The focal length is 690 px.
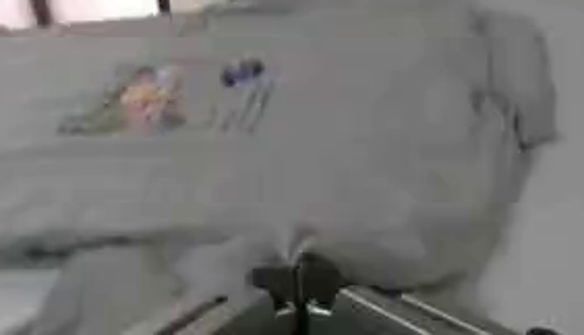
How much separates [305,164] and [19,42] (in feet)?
1.510

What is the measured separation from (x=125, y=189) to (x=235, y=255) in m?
0.108

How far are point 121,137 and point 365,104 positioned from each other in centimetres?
16.4

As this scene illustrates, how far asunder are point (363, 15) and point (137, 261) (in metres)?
0.388

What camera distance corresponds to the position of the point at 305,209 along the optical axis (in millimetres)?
340

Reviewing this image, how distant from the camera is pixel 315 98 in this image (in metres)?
0.468

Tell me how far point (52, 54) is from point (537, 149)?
18.68 inches

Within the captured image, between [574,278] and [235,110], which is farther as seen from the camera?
[235,110]

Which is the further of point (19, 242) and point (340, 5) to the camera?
point (340, 5)

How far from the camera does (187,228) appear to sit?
340mm

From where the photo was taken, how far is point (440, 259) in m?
0.290

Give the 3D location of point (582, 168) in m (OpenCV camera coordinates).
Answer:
(0.144, 0.000, 0.342)

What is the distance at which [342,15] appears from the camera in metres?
0.629

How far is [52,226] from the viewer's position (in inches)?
14.15

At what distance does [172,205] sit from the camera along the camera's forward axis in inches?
14.37

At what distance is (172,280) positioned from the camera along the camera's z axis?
0.973 feet

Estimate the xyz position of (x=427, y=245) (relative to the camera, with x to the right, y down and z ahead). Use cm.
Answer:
(5.8, 3.3, 29.7)

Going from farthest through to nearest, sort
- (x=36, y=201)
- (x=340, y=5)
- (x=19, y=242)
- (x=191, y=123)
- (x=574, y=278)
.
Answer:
(x=340, y=5) → (x=191, y=123) → (x=36, y=201) → (x=19, y=242) → (x=574, y=278)

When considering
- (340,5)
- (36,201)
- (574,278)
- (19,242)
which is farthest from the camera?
(340,5)

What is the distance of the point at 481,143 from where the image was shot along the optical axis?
0.371m

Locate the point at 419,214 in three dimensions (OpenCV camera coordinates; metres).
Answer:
(0.058, 0.021, 0.319)

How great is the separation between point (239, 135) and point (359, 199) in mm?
120

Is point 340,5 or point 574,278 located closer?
point 574,278
